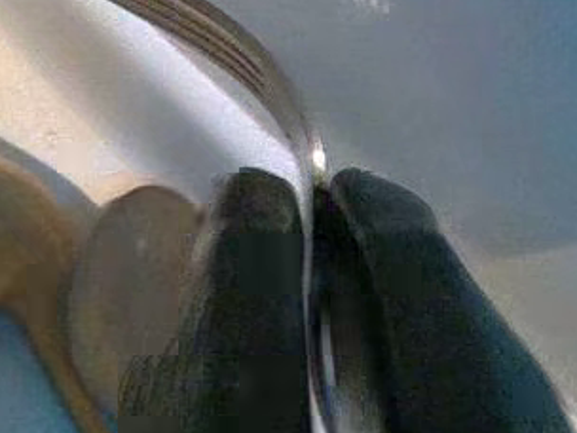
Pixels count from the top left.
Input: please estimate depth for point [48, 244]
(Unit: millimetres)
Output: 182mm.
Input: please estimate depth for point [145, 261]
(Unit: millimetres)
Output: 191mm.
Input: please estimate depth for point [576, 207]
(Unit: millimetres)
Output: 147mm.
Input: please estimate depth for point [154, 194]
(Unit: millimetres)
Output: 204mm.
